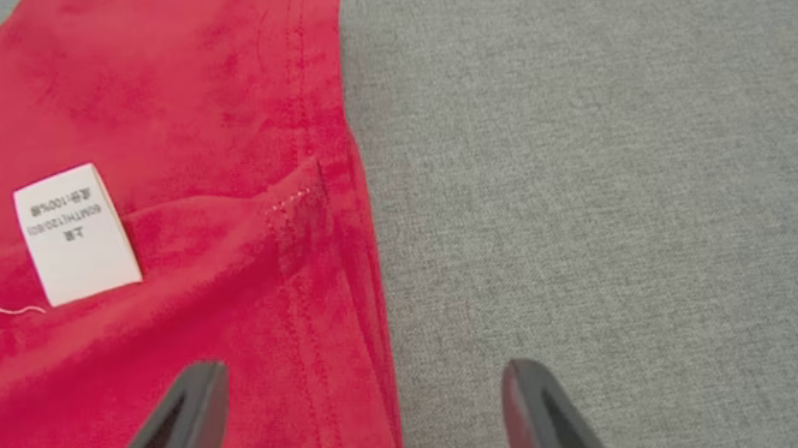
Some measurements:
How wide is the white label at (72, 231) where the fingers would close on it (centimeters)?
2.5 cm
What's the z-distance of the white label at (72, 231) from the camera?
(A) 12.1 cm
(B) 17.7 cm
(B) 17.7 cm
